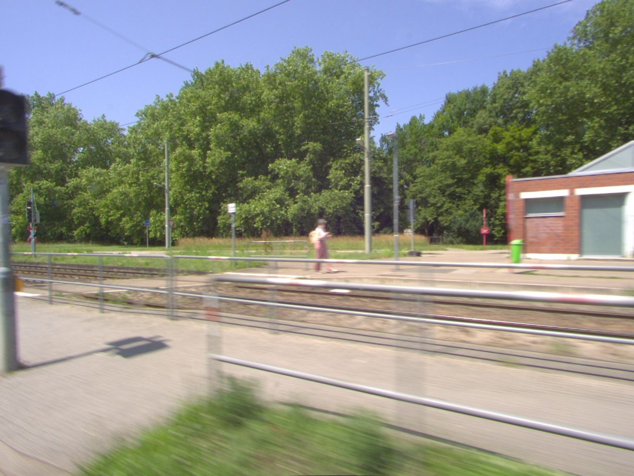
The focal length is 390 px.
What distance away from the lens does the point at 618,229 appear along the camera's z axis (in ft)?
47.6

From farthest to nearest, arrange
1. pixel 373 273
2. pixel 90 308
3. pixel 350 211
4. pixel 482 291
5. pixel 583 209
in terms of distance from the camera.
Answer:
pixel 350 211, pixel 583 209, pixel 373 273, pixel 482 291, pixel 90 308

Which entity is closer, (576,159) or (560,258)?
(560,258)

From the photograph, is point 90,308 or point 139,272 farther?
point 139,272

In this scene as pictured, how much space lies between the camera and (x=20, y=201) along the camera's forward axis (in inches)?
2436

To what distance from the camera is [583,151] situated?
112 ft

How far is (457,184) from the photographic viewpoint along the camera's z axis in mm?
41147

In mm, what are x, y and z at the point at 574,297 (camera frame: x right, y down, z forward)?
(5678, 1249, 8300)

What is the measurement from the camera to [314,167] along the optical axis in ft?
152

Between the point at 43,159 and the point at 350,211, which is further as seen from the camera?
the point at 43,159

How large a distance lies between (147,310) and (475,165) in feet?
137

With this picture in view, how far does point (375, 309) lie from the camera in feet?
23.0

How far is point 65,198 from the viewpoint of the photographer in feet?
243

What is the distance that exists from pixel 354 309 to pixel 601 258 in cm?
1262

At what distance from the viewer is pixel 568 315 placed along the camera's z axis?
6587 millimetres

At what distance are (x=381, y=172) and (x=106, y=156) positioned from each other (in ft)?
170

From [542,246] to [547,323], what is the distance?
11.3 m

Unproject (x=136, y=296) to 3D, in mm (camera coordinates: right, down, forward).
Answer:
(-4537, 1431, 9986)

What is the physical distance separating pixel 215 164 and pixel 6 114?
40.7m

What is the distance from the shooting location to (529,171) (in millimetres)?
36265

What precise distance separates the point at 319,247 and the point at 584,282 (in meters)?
7.45

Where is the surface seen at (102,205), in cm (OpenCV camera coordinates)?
(-2858, -419, 5350)

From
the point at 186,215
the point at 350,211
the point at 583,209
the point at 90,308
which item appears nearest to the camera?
the point at 90,308
